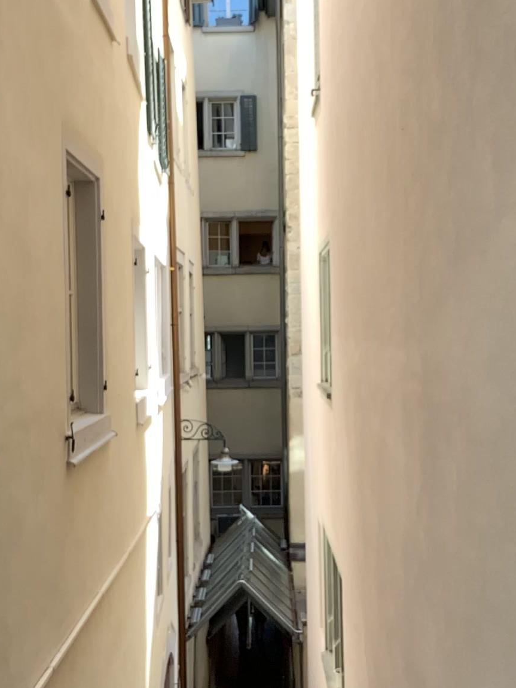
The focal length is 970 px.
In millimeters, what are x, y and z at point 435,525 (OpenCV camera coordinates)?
(615, 627, 3351)

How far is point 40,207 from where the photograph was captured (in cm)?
454

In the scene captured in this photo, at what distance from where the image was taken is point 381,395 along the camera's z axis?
4.29 m

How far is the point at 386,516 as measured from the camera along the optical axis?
13.4ft

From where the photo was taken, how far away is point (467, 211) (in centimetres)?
281

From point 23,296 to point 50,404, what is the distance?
73 cm

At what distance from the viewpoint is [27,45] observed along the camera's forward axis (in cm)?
430

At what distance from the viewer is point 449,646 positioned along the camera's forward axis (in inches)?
124

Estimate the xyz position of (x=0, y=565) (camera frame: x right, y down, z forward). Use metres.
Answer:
(-1.01, 0.87, 3.82)

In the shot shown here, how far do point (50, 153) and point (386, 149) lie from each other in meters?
1.66

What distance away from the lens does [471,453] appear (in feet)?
8.99

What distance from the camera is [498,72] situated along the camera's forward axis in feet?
7.73

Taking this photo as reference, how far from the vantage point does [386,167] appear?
14.0 feet

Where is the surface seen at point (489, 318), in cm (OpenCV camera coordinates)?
(59, -6, 247)
